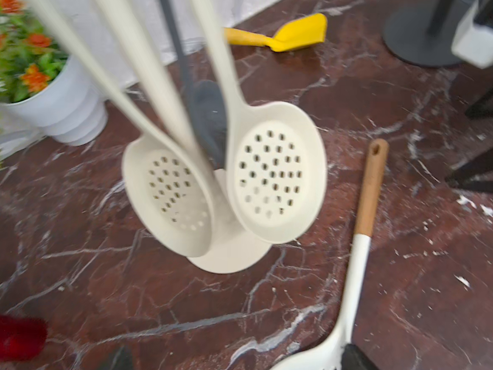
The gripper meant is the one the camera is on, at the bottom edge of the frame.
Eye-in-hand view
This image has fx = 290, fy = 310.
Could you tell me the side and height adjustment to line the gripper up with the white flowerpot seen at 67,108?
It needs 25.4 cm to the left and 0.8 cm up.
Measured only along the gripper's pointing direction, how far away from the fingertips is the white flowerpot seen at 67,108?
Looks like 37.1 cm.
